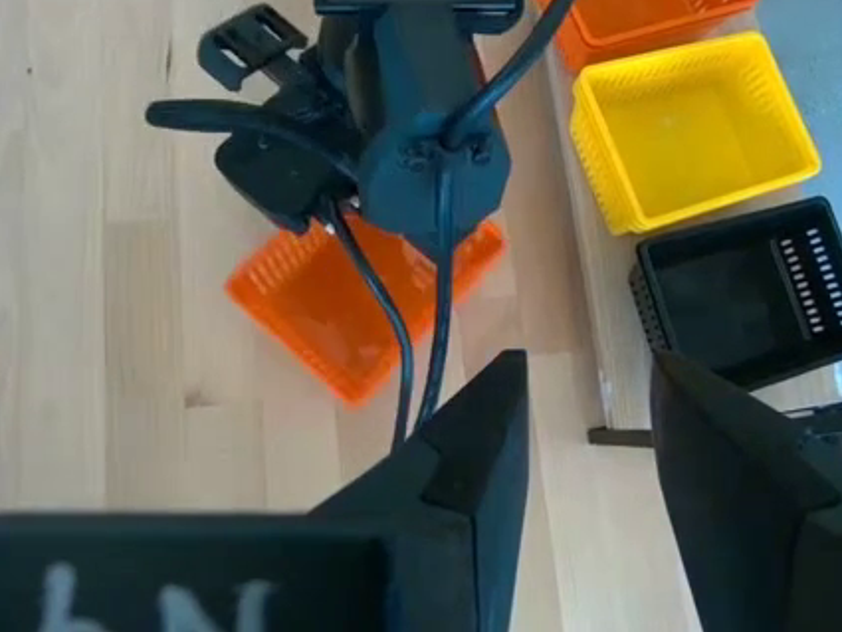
The orange basket seen at (300, 288) remains still. In the picture, must the yellow basket seen at (690, 137) travel down or up to get to it?
down
The black basket seen at (747, 296) is the destination. Which way should the orange basket seen at (300, 288) be pushed: left or right?
right
Compared to the orange basket seen at (300, 288), is the yellow basket seen at (690, 137) more to the left or to the right in this photo?
right
Ignoring left and right, is the black basket seen at (747, 296) up or down from the yellow basket seen at (690, 137) in the picture?
down
